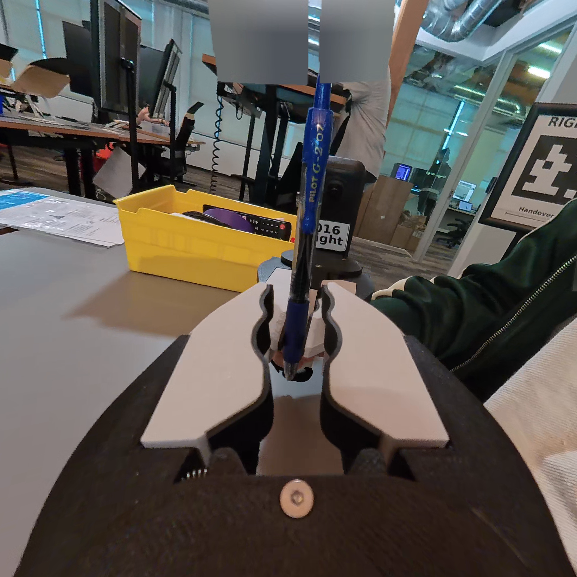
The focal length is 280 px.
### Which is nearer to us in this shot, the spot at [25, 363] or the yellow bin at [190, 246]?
The spot at [25, 363] is nearer the lens.

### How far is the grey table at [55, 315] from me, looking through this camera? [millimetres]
Looks like 321 mm.

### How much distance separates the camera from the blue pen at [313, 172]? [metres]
Close to 0.111 m.

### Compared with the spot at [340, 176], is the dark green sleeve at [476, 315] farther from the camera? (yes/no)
yes

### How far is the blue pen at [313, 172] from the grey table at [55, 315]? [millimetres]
About 343 mm apart.

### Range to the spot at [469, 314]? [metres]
Looks like 0.344 m.

